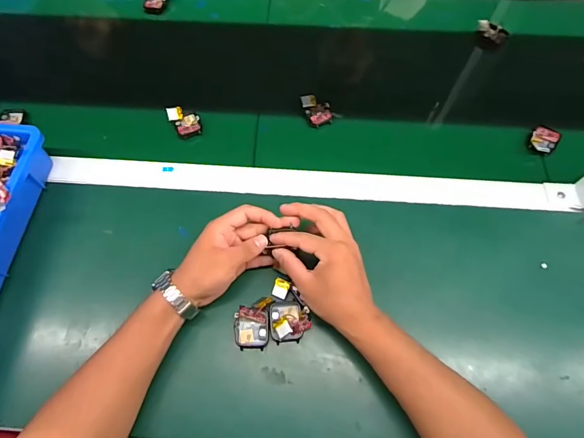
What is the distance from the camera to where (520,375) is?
410mm

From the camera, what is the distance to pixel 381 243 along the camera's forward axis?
1.570 ft

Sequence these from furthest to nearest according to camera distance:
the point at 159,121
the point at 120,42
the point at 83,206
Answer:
1. the point at 120,42
2. the point at 159,121
3. the point at 83,206

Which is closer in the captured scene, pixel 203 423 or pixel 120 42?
pixel 203 423

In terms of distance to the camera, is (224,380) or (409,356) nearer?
(409,356)

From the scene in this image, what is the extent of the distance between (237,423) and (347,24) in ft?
2.315

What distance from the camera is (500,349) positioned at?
41.8 cm

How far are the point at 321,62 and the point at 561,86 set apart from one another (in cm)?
66.7

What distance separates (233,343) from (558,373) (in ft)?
1.158

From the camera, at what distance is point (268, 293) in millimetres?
442

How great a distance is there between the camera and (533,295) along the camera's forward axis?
0.442 m

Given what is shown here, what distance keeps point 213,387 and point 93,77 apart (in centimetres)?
113.7

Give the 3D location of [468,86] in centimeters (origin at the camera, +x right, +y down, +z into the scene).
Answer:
(39.2, -29.7, 84.3)

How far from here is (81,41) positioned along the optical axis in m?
1.102

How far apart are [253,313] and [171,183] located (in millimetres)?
215

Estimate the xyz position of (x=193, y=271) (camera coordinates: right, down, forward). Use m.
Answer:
(-0.104, 0.055, 0.387)

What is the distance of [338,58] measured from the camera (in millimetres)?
1162

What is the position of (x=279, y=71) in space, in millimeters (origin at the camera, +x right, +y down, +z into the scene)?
(-43, -490, 1235)

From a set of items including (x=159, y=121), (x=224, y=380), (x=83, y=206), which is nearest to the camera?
(x=224, y=380)

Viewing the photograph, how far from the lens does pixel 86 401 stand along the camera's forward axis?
0.338m

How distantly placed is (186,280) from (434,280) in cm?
28.7

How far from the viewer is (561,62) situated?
68.8 cm
